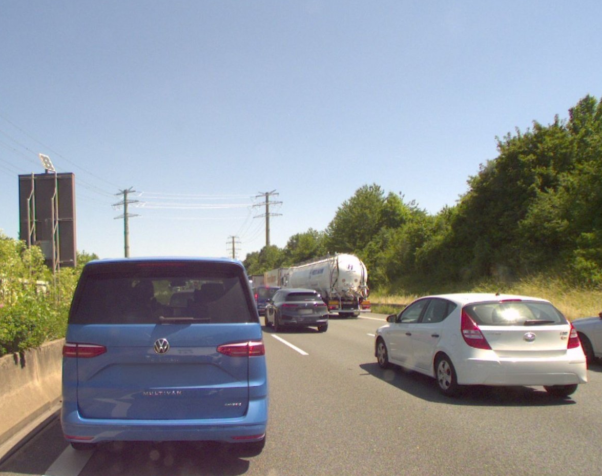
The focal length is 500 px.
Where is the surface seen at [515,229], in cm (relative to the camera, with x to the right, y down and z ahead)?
(1317, -31, 3613)

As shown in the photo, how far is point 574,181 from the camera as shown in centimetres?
3680

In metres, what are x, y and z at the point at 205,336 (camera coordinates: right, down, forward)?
(-0.83, 0.82, 4.09)

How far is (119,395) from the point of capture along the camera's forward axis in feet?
12.5

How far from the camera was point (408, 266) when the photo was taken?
182 feet

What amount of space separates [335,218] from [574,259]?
49030mm

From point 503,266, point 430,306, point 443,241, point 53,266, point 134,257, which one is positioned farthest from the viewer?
point 443,241

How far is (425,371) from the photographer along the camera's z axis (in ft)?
27.4

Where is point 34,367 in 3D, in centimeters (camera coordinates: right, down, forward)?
(-363, 171, 604)

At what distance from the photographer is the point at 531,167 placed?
37.7 metres

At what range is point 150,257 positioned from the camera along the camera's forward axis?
15.5 ft

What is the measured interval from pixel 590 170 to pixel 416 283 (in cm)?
1831

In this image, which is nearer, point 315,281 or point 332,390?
point 332,390

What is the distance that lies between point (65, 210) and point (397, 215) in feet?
196

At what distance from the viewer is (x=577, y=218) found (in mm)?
33339

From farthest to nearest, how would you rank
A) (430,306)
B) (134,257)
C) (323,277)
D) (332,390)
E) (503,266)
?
(503,266) → (323,277) → (430,306) → (332,390) → (134,257)

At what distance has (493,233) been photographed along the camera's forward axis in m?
39.3

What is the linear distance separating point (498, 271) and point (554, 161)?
25.1 feet

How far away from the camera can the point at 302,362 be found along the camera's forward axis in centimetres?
1063

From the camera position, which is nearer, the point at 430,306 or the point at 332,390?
the point at 332,390

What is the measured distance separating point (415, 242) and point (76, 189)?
43.9 meters

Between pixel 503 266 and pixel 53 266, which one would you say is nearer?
pixel 53 266

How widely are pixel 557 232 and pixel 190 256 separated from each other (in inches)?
1299
